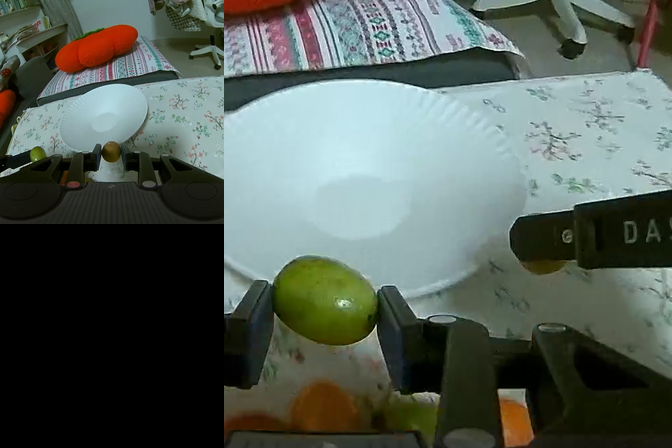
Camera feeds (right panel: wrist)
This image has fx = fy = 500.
**Say whether the white paper plate at (264, 185) is located less than 13 cm from the camera that shot this. (yes/no)**
no

**Compute the depth of the striped pillow at (244, 45) in camera coordinates. I need it in centimetres. Answer in a sentence.**
Measured from the camera, the striped pillow at (244, 45) is 38.9 cm away.

**Distance of the white paper plate at (264, 185) relative to the green oval fruit at (324, 309) (centimetres)? Reply in plain English.**
Straight-line distance, the green oval fruit at (324, 309) to the white paper plate at (264, 185): 19.6 cm.

